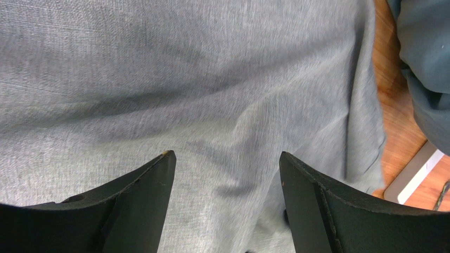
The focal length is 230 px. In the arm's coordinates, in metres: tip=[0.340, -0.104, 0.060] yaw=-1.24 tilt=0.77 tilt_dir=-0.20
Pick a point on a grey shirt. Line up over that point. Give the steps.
Grey shirt: at (422, 63)
Going straight down, the gripper lands at: (200, 138)
Gap right in the picture: about 0.205 m
Gap up in the picture: about 0.067 m
Picture right, in the arm's axes = (cos(yaw), sin(yaw)) = (cos(-1.24), sin(-1.24)) = (0.325, -0.946)
Picture up, in the arm's axes = (-sin(yaw), cos(yaw)) = (0.946, 0.325)
Move = gap right * picture right + gap up * picture up = 0.205 * (0.325, -0.946) + 0.067 * (0.946, 0.325) = (0.130, -0.172) m
New position = tip + move = (0.340, -0.104) + (0.130, -0.172) = (0.470, -0.276) m
Length of the move = sqrt(0.130^2 + (-0.172)^2) = 0.216 m
Lined up already (within 0.02 m)? 0.216 >= 0.02, so no
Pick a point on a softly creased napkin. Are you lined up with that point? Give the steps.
Softly creased napkin: at (211, 79)
Going straight down, the gripper lands at: (200, 138)
Gap right in the picture: about 0.009 m
Gap up in the picture: about 0.050 m
Picture right, in the arm's axes = (cos(yaw), sin(yaw)) = (cos(-1.24), sin(-1.24)) = (0.325, -0.946)
Picture up, in the arm's axes = (-sin(yaw), cos(yaw)) = (0.946, 0.325)
Move = gap right * picture right + gap up * picture up = 0.009 * (0.325, -0.946) + 0.050 * (0.946, 0.325) = (0.050, 0.008) m
New position = tip + move = (0.340, -0.104) + (0.050, 0.008) = (0.390, -0.096) m
Length of the move = sqrt(0.050^2 + 0.008^2) = 0.051 m
Lined up (within 0.02 m)? 0.051 >= 0.02, so no
